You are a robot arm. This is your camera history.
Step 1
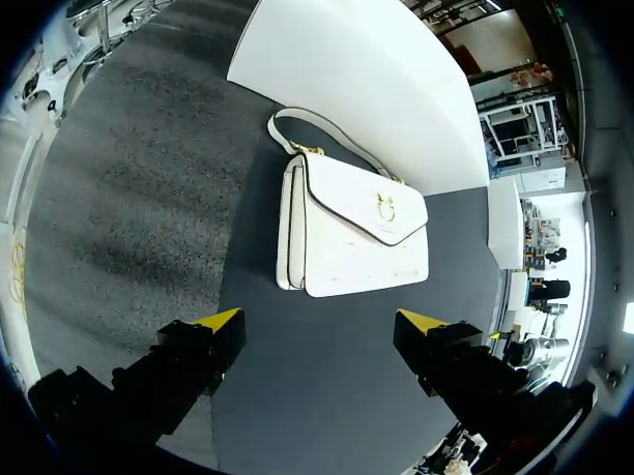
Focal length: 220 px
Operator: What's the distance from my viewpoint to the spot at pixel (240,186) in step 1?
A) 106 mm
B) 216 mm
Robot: B
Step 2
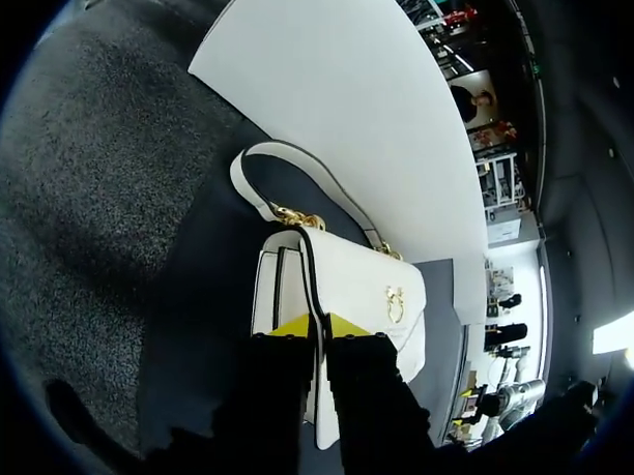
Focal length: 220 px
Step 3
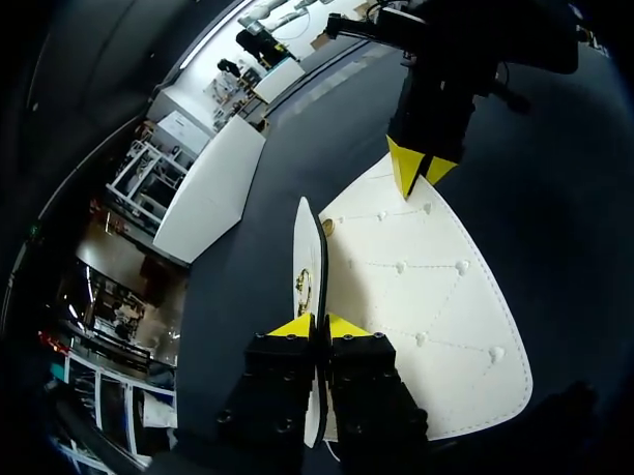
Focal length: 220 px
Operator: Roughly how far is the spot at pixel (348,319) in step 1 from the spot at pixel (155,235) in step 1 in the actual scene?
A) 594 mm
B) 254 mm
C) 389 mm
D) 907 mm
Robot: B
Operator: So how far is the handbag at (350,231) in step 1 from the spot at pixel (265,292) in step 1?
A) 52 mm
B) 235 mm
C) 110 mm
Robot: C
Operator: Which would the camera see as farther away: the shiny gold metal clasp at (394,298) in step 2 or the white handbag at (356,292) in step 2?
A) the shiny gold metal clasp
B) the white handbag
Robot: A
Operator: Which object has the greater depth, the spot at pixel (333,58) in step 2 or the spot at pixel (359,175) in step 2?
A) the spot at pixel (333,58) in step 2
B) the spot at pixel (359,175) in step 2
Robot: B
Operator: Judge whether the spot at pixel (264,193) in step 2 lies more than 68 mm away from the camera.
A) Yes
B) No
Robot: A
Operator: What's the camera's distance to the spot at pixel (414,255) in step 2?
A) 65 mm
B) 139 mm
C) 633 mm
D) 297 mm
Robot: D
